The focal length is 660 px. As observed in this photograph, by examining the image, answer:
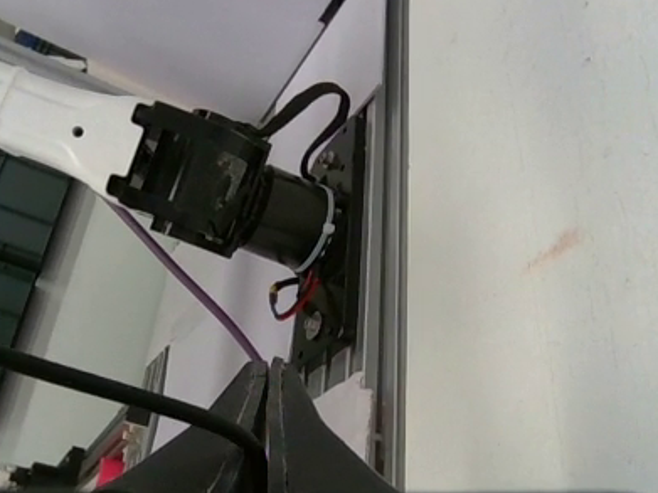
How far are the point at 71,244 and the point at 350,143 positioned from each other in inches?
87.69

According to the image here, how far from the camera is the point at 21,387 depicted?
6.995 ft

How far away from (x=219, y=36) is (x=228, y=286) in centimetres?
27.3

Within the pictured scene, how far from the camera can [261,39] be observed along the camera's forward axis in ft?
2.405

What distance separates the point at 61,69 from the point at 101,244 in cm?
192.7

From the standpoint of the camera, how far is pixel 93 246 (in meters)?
2.528

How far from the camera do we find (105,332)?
2377mm

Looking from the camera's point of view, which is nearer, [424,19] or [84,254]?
[424,19]

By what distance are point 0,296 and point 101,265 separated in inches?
15.83

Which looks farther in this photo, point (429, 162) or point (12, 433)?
point (12, 433)

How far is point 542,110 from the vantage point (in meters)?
0.317

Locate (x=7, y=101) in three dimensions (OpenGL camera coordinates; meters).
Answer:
(-0.195, 0.087, -0.397)

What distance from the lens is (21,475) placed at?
0.954 m

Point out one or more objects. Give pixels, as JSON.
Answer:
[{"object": "cable", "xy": [12, 367]}]

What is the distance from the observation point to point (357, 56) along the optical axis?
22.96 inches

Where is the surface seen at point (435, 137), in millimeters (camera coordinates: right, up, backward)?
(63, 64, -404)

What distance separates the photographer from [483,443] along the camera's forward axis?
0.267m

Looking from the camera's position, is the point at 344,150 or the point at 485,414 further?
the point at 344,150
